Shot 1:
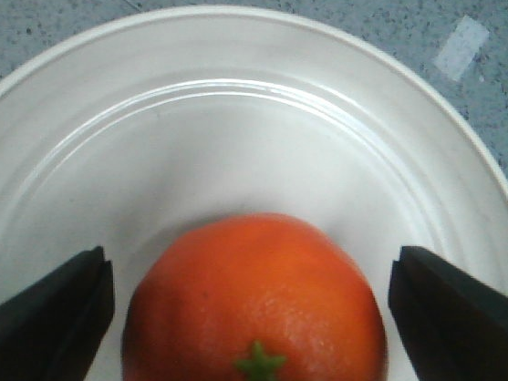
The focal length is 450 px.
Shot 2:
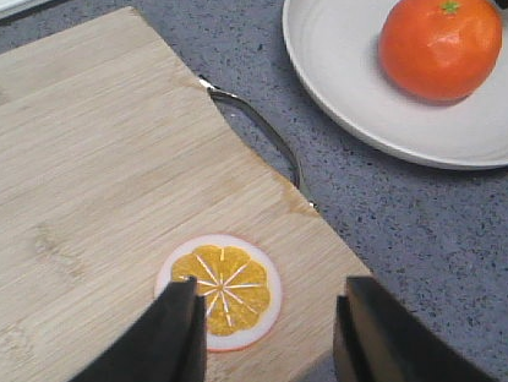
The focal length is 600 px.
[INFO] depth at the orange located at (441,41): 34.8 centimetres
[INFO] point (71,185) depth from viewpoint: 30.6 centimetres
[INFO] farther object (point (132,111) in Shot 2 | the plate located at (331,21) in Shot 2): the plate located at (331,21) in Shot 2
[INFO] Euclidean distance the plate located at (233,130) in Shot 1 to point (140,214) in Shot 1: 4.8 centimetres
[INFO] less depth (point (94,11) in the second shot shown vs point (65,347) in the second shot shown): point (65,347) in the second shot shown
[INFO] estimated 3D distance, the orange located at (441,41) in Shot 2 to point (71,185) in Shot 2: 22.3 centimetres
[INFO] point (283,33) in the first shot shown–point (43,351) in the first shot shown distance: 12.4 centimetres
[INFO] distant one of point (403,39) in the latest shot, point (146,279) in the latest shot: point (403,39) in the latest shot
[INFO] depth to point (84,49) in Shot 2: 35.5 centimetres
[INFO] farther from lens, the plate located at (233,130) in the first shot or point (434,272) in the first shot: the plate located at (233,130) in the first shot
